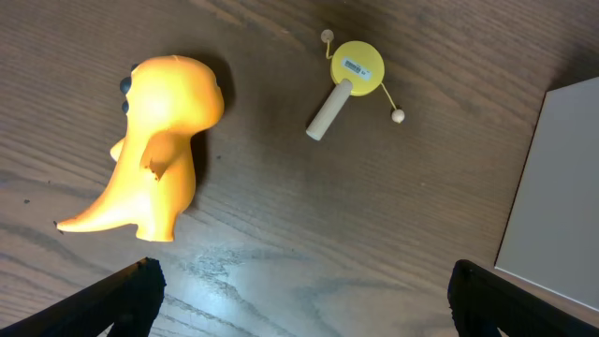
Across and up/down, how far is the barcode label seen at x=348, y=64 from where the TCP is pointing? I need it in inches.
Right 1.7 inches, then up 1.4 inches.
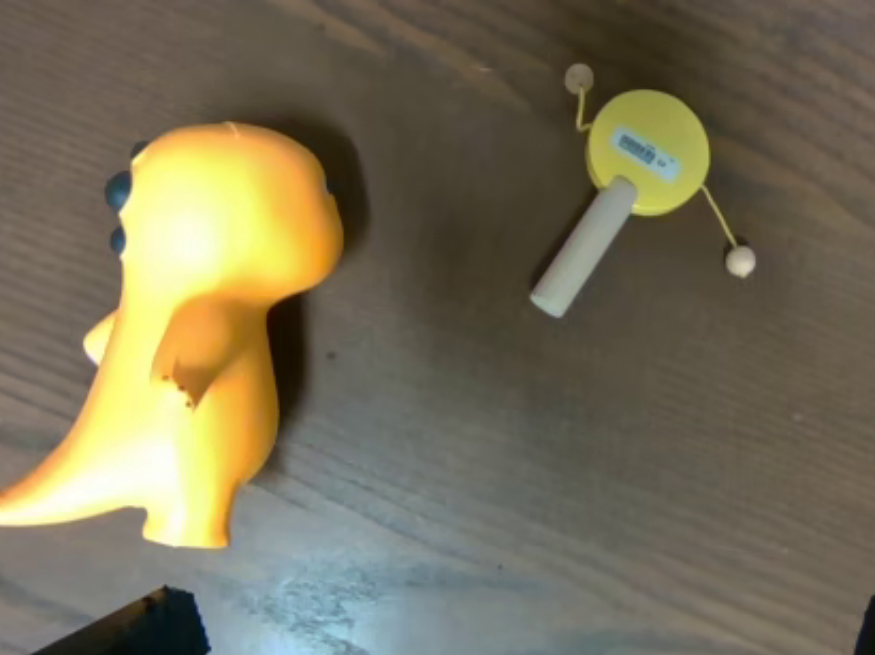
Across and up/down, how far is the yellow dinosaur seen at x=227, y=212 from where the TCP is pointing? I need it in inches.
Left 3.5 inches, then up 1.0 inches.
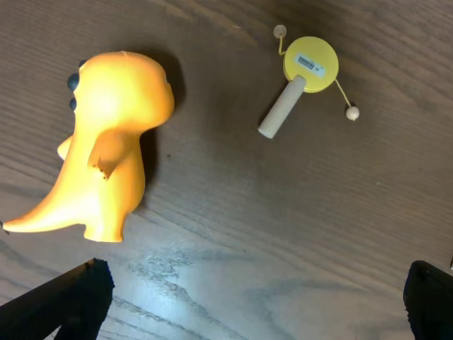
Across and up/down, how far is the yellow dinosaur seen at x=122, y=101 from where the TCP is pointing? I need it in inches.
Left 3.5 inches, then up 0.8 inches.
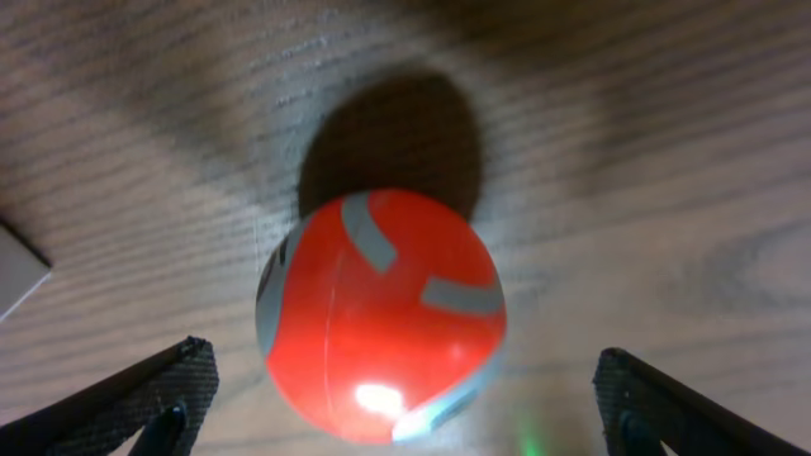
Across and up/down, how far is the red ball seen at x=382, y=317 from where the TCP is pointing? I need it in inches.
Left 0.1 inches, then up 0.8 inches.
